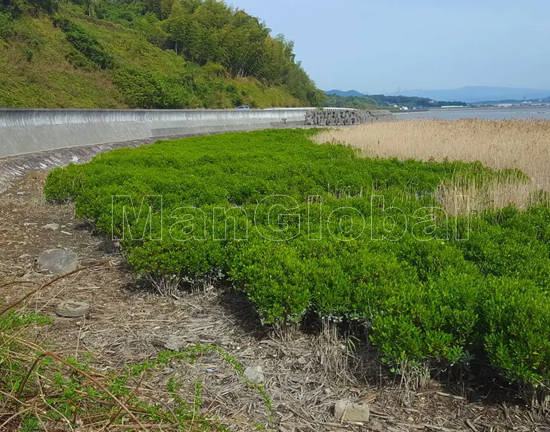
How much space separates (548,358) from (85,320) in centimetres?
362

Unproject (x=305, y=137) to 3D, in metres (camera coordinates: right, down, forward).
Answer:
(1.09, -2.79, 18.49)

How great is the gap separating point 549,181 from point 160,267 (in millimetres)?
6195

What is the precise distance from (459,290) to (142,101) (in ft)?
104

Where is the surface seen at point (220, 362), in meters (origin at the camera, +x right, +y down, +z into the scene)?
(-0.41, 1.09, 3.92)

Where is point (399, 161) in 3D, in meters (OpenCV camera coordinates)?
(2.67, -1.18, 11.12)

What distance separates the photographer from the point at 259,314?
14.2 ft

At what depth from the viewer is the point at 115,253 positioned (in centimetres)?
650

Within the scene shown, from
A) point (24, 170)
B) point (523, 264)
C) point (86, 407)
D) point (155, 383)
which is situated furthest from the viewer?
point (24, 170)

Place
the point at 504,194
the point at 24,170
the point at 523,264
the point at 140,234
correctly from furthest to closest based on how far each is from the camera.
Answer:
1. the point at 24,170
2. the point at 504,194
3. the point at 140,234
4. the point at 523,264

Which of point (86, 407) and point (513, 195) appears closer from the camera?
point (86, 407)

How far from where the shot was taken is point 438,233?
5.78 m

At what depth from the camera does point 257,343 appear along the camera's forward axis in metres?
4.21

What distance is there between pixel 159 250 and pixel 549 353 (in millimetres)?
3451

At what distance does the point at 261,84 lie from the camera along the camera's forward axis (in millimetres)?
60194

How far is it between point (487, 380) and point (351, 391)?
96 cm

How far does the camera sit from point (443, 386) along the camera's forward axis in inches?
140

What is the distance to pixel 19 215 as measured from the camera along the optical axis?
817cm

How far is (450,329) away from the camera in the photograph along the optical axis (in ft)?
11.9

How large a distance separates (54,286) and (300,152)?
328 inches

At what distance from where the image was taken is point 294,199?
7.75 metres

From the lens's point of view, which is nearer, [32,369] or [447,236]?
[32,369]

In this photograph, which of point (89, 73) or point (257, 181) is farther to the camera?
point (89, 73)
